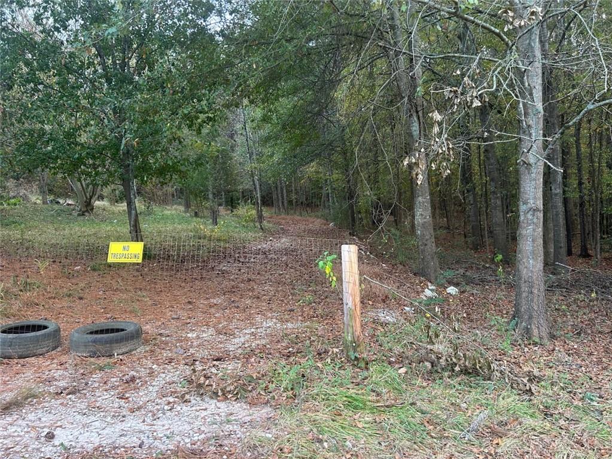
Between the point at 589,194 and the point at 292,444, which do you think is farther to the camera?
the point at 589,194

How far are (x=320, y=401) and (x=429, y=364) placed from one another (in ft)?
4.58

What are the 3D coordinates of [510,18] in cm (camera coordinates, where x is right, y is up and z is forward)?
(230, 237, 445)

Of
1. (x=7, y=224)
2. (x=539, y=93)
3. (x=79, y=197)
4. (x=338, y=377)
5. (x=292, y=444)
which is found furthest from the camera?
(x=79, y=197)

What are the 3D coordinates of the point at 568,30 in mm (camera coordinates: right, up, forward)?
(5930, 4484, 8924)

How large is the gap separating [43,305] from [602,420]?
7070 millimetres

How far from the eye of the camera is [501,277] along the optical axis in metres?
9.00

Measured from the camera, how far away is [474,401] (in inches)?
136

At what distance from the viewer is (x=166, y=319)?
19.2 ft

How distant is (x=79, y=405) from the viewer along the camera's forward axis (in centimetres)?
332

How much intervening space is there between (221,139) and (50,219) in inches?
330

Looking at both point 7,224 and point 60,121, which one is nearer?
point 60,121

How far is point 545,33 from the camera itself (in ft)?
27.3

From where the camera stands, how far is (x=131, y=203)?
364 inches

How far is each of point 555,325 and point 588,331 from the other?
0.42 meters

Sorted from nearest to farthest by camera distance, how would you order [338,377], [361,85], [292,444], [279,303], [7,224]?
[292,444]
[338,377]
[279,303]
[361,85]
[7,224]

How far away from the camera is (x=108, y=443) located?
275 centimetres

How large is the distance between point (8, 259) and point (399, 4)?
9.29 meters

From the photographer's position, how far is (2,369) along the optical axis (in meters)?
4.06

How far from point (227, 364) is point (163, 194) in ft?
91.6

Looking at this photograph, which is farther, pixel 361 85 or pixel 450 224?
pixel 450 224

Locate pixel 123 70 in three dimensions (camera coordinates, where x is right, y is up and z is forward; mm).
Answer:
(-3931, 3430, 8527)

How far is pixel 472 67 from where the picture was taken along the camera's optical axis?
4483 millimetres
